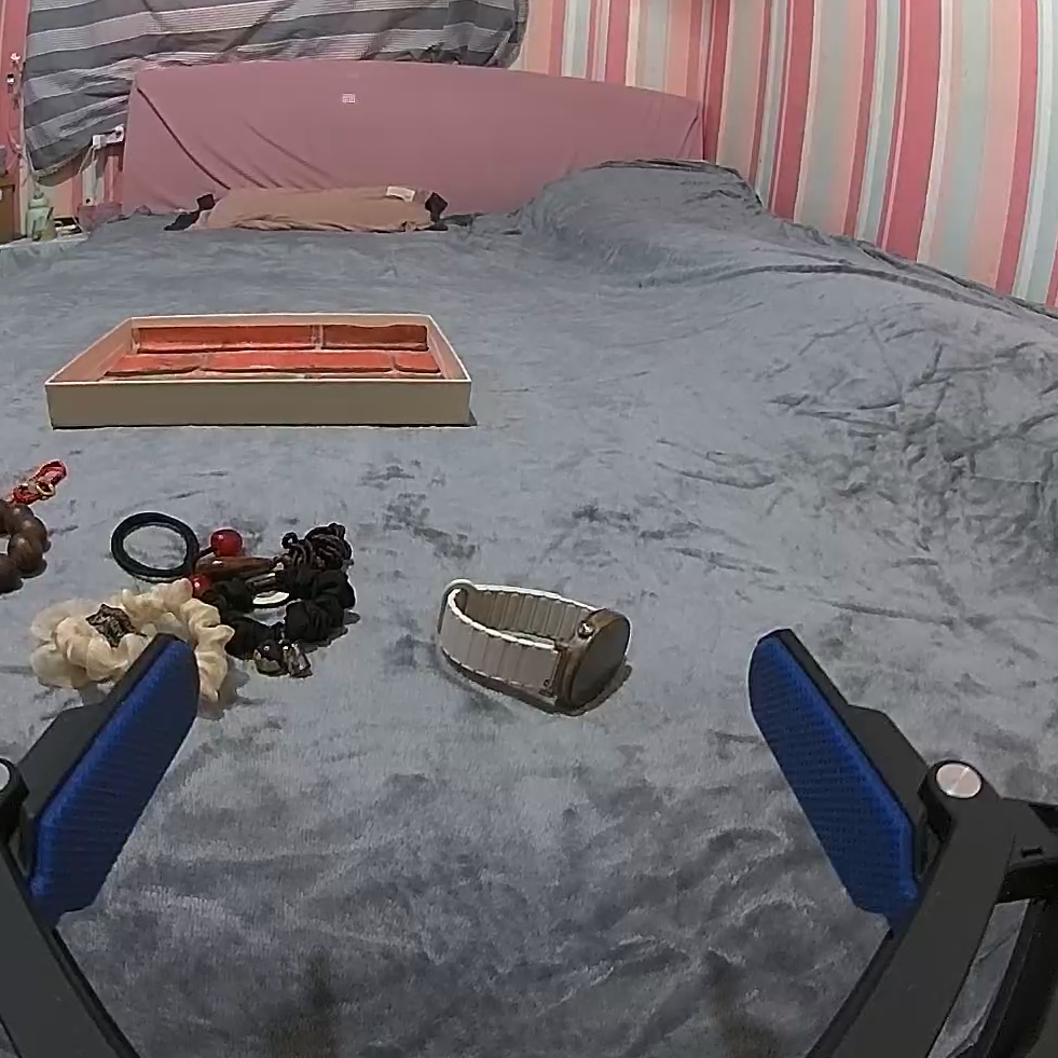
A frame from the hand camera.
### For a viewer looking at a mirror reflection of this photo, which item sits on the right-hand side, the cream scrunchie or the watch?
the cream scrunchie

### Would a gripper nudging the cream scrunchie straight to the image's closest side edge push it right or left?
left

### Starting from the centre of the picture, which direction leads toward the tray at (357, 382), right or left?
left

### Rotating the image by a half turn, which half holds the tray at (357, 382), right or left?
right

